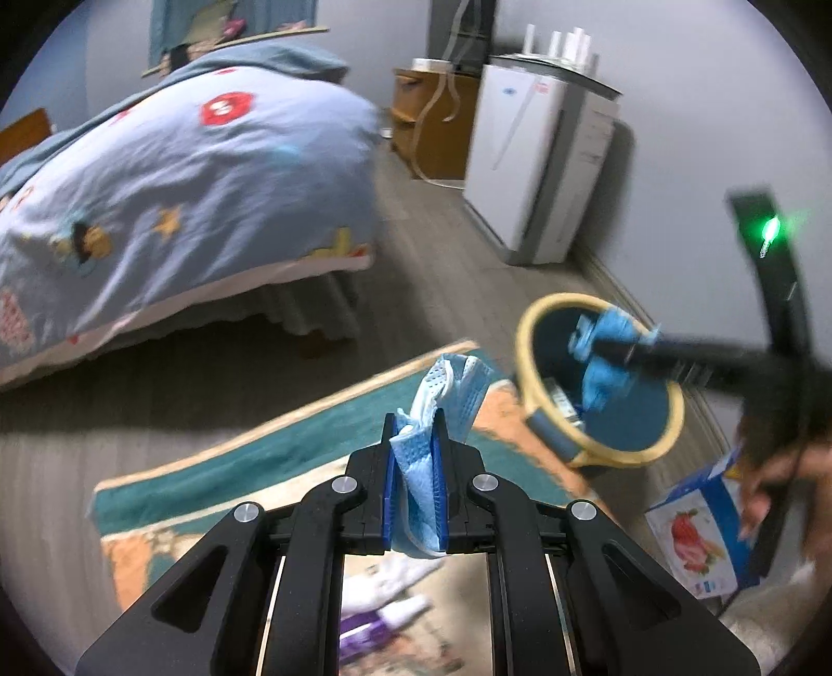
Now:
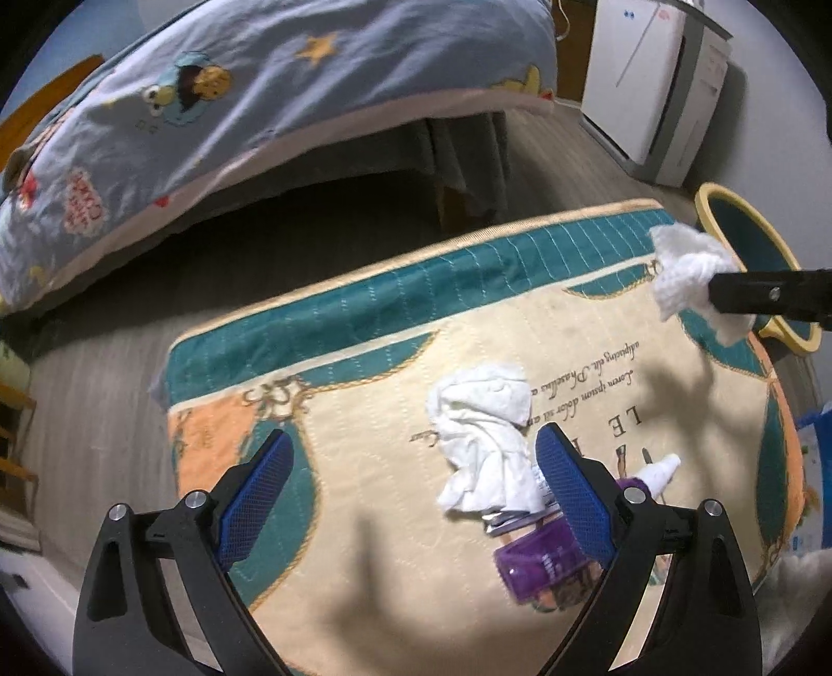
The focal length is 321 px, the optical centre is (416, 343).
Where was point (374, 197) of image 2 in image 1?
[250, 321]
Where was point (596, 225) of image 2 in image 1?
[384, 394]
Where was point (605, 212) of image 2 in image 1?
[397, 377]
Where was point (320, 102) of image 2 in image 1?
[173, 277]
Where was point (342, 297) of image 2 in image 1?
[189, 478]
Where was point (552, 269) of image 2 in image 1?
[331, 449]
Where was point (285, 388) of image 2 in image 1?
[164, 534]
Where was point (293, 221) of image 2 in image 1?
[184, 345]
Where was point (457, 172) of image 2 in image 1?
[300, 318]
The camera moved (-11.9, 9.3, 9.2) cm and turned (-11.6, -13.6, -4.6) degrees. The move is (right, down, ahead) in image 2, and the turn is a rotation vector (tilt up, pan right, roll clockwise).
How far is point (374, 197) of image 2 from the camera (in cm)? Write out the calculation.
Match in image 1: (250, 321)
Lens distortion: too large to triangulate
Depth by eye: about 62.9 cm
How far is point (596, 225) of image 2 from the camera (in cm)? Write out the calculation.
Match in image 1: (384, 394)
Lens distortion: too large to triangulate
Depth by eye: about 24.3 cm
